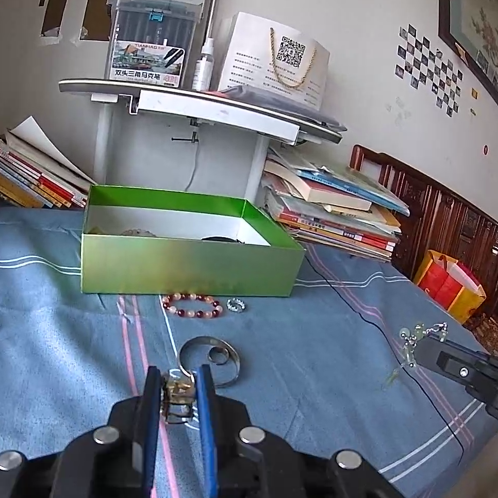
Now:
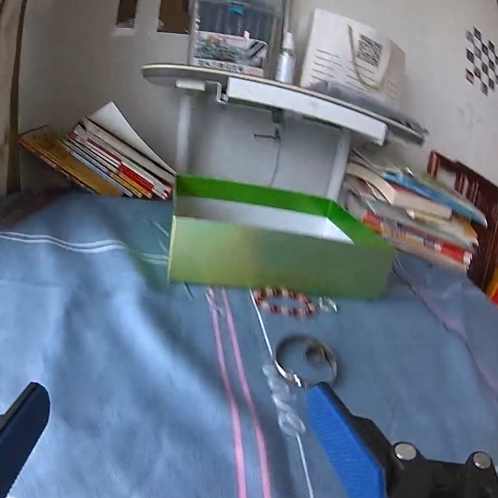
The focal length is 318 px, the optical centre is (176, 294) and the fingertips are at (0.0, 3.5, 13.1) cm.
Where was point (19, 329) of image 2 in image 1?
out of view
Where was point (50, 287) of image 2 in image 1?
out of view
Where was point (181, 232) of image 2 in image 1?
[91, 248]
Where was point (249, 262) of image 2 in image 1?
[157, 270]
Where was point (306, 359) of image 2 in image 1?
[209, 359]
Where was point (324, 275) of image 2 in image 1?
[232, 277]
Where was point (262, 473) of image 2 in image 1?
[167, 466]
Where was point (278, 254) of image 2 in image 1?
[186, 262]
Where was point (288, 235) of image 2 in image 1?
[196, 243]
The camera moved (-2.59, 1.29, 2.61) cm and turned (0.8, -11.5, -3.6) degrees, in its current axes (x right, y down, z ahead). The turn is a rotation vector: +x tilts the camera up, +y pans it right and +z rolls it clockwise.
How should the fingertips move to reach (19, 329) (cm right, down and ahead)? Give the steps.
In image 1: out of view, so can't triangulate
Depth ≈ 24.7 cm
Right of the camera ≈ -13.4 cm
Down from the camera ≈ 3.0 cm
From the fingertips = (right, down, depth) - fingertips = (-13.4, 3.0, 24.7) - (0.0, 3.5, 13.1) = (-13.4, -0.5, 11.6) cm
Between the fingers? no
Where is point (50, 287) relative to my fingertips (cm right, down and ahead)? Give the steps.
In image 1: out of view, so can't triangulate
Depth ≈ 30.3 cm
Right of the camera ≈ -12.7 cm
Down from the camera ≈ -0.7 cm
From the fingertips = (right, down, depth) - fingertips = (-12.7, -0.7, 30.3) - (0.0, 3.5, 13.1) = (-12.7, -4.2, 17.2) cm
Between the fingers? no
